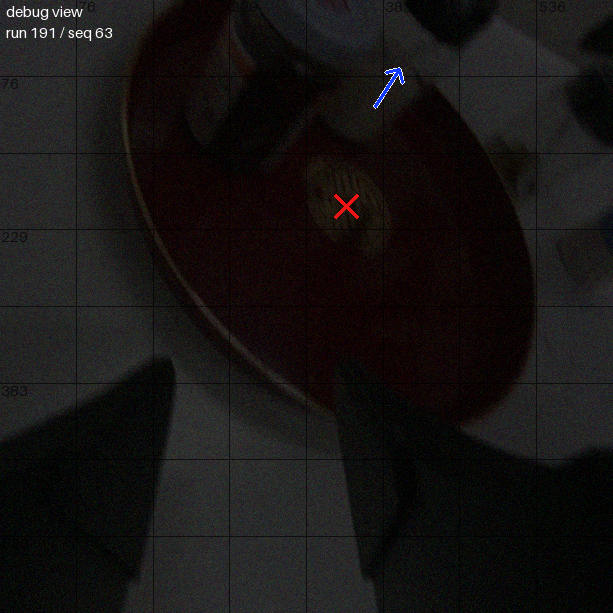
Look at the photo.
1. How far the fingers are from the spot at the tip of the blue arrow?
~225 mm
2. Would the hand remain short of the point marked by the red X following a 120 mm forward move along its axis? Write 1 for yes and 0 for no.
1
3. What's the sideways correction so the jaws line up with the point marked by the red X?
right 55 mm
